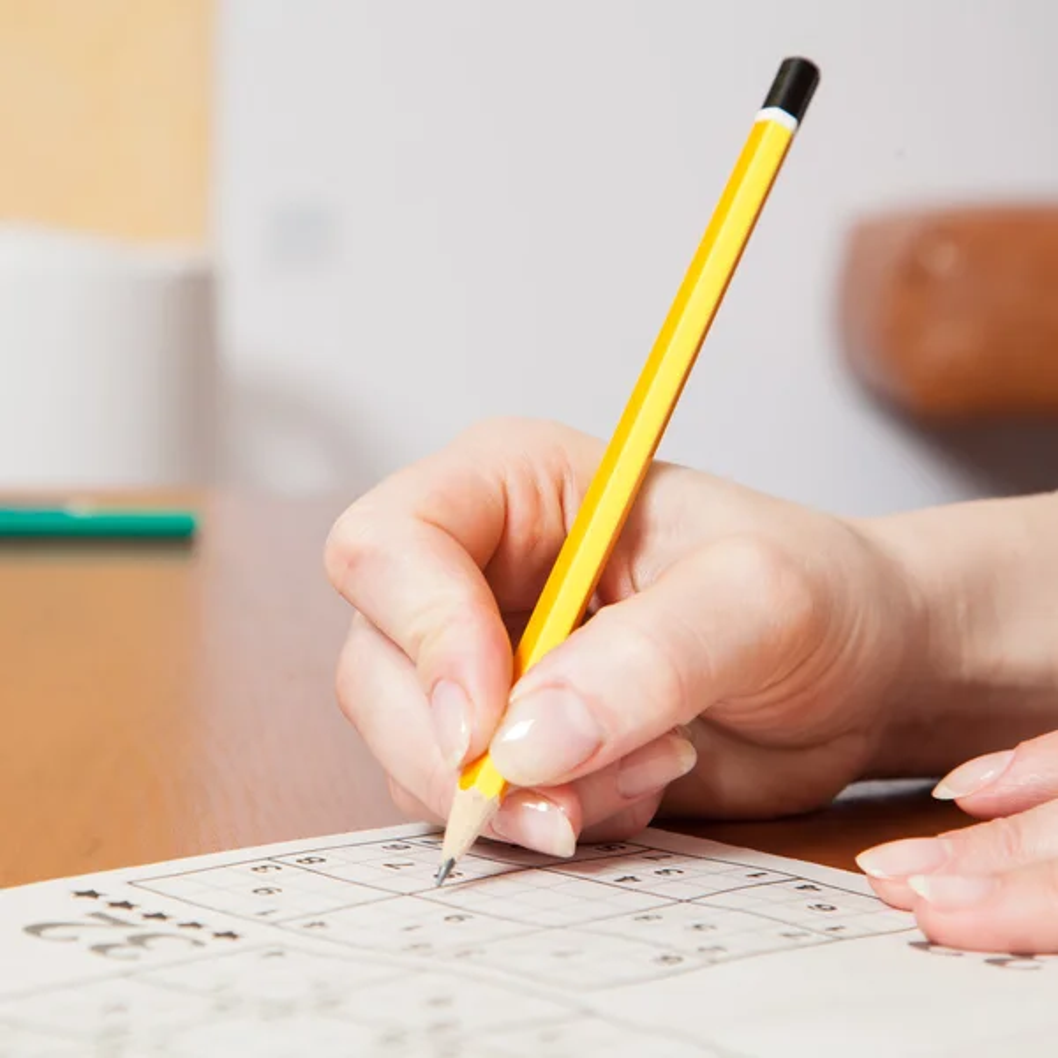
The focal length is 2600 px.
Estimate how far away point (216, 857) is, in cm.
43.8
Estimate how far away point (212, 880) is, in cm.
42.4
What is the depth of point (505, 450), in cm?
49.1
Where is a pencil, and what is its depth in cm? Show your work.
Pixel: (640, 424)
Opposite edges: (443, 875), (803, 64)
Apparent size = sqrt((803 - 443)^2 + (875 - 64)^2) = 887 px
Physical size ≈ 15.5 cm
Distance = focal length * physical size / apparent size = 2600 * 15.5 / 887 = 45.4 cm
